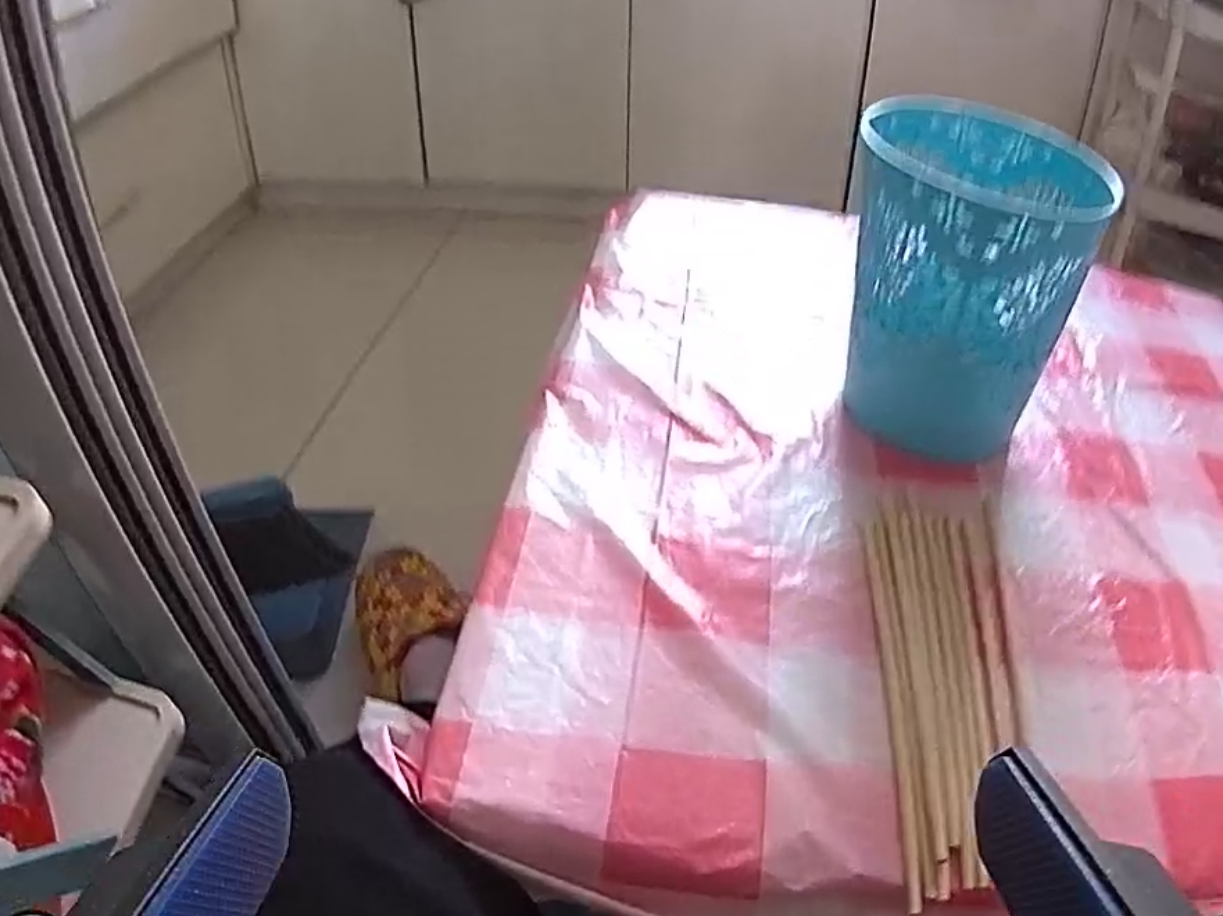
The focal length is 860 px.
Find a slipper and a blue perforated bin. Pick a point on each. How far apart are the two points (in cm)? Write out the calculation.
Slipper: at (406, 600), depth ≈ 78.2 cm
Blue perforated bin: at (983, 213), depth ≈ 31.5 cm
Offset in the image plane ≈ 40.9 cm
Depth offset = 78.2 - 31.5 = 46.7 cm
Distance = √(offset in the image plane² + depth offset²) = √(40.9² + 46.7²) = 62.1 cm
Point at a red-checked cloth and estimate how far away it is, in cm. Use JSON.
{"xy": [660, 732], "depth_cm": 31.1}
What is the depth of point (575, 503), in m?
0.40
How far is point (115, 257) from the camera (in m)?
1.14
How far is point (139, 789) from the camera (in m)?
0.37
